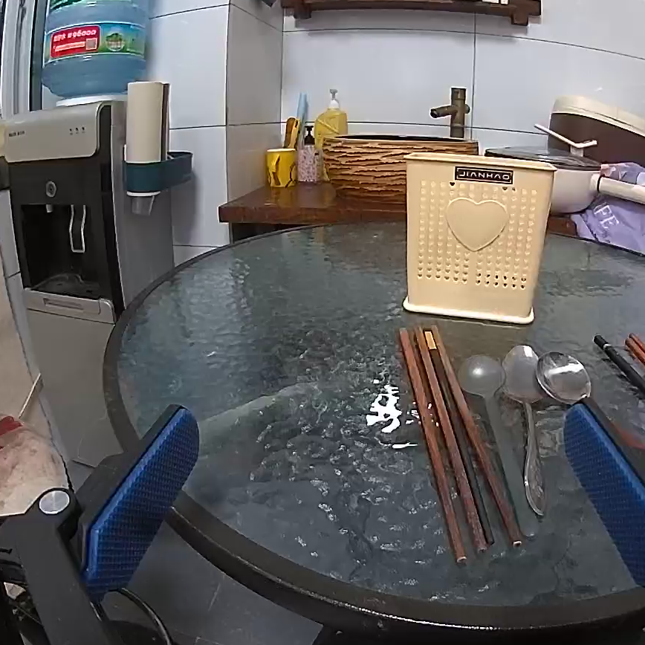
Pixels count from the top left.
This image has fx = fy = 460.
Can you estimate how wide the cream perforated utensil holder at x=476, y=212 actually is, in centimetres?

Best guess: 13.2 cm.

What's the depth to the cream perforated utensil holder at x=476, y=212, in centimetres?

Close to 41.6 cm.

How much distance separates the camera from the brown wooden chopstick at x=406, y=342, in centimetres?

39.2 cm.

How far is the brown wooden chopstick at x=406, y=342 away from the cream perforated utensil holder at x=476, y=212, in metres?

Looks like 0.137 m.

